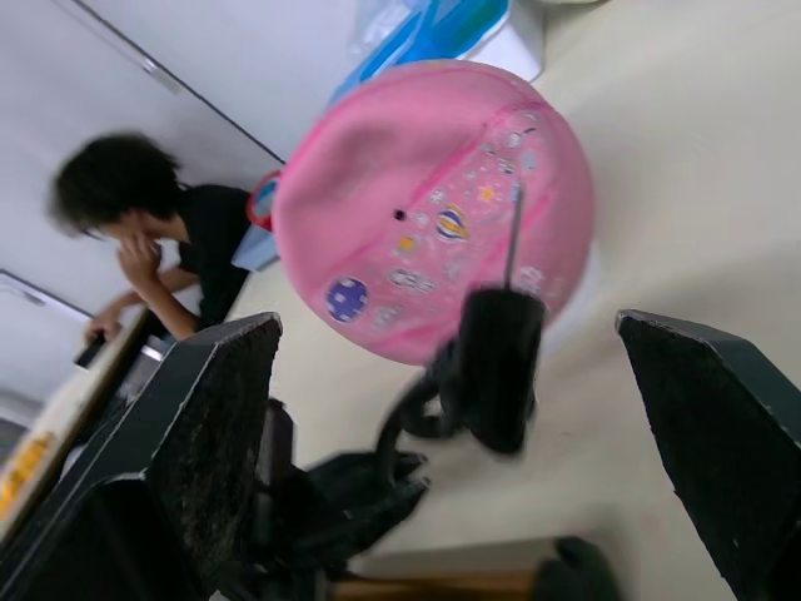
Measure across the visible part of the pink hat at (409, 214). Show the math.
Physical span ≈ 16.9 cm
Edges: (283, 260), (582, 152)
Span in the image = √((582 - 283)² + (260 - 152)²) = 318 px
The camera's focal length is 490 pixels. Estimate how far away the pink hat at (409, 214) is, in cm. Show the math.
Depth = focal length · physical span / span in the image = 490 · 16.9 / 318 = 26.0 cm
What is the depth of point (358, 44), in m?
0.675
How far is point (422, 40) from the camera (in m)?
0.507
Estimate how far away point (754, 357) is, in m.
0.071
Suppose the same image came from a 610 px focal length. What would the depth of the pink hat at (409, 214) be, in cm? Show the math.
Depth = focal length · physical span / span in the image = 610 · 16.9 / 318 = 32.4 cm
